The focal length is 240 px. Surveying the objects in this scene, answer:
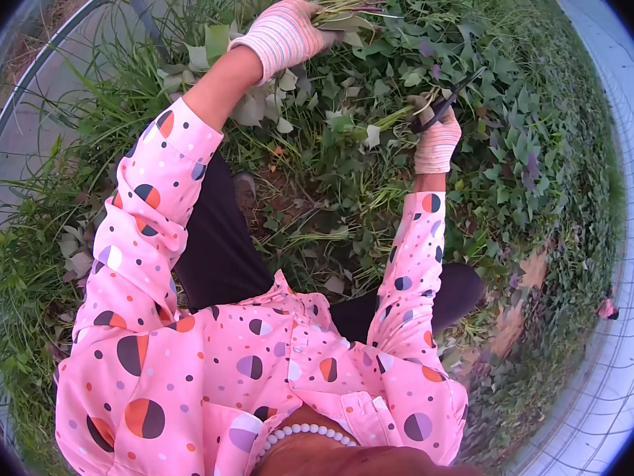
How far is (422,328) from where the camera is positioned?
0.31 meters

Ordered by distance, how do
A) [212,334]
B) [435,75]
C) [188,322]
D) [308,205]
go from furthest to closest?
[308,205], [435,75], [212,334], [188,322]

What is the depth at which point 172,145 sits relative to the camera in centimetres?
18.4

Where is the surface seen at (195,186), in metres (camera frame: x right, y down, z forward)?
(-0.132, -0.056, 0.238)

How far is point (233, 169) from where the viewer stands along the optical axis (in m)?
0.66

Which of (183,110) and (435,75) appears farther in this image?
(435,75)

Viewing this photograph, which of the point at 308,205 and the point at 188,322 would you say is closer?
the point at 188,322

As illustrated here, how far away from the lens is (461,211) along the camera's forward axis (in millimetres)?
926

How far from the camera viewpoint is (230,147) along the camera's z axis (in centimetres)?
61.3

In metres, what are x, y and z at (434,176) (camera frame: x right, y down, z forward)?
(0.185, -0.096, 0.344)

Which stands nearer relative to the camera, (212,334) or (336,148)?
(212,334)

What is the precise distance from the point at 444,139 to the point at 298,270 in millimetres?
511

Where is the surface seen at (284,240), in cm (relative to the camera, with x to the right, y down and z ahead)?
(-9.2, 0.8, 68.2)

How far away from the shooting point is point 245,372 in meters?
0.20

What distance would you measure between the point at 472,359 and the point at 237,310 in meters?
1.46

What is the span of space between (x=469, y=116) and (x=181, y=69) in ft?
2.53

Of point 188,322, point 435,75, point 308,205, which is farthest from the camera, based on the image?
point 308,205

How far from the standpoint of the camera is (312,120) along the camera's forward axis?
66.7cm

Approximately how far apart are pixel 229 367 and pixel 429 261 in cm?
32.0

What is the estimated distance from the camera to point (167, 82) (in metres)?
0.29

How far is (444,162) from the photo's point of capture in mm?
334

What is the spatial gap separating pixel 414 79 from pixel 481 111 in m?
0.44

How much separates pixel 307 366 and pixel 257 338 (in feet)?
0.23
